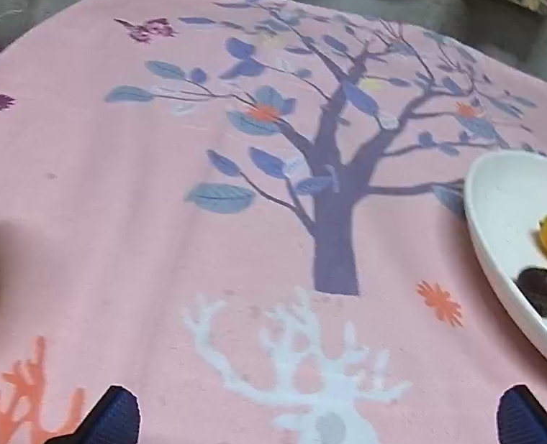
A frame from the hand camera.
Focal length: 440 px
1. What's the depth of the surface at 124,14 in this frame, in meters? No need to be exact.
Estimated at 0.46 meters.
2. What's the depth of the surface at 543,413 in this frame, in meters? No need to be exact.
Estimated at 0.08 meters.
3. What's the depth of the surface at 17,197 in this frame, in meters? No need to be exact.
Estimated at 0.23 meters.
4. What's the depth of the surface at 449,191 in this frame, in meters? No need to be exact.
Estimated at 0.32 meters.
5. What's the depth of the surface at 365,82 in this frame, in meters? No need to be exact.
Estimated at 0.43 meters.
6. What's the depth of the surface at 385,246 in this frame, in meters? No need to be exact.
Estimated at 0.26 meters.
